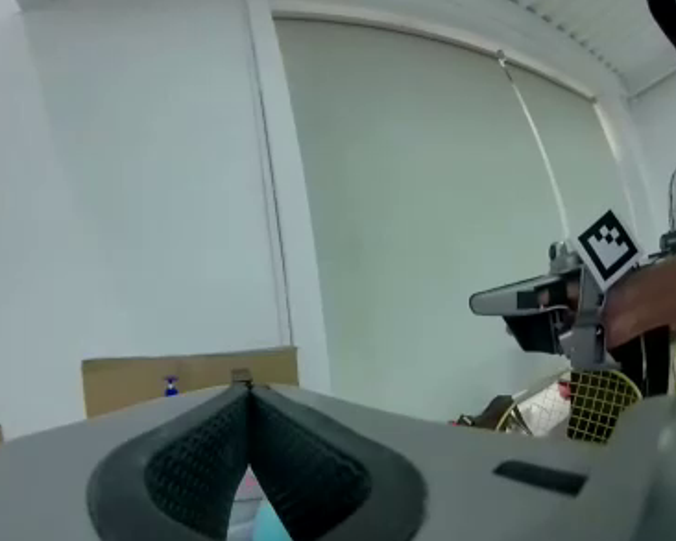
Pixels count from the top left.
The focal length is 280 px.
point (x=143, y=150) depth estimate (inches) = 26.5
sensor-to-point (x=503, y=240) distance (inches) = 55.0
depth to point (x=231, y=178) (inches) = 30.6
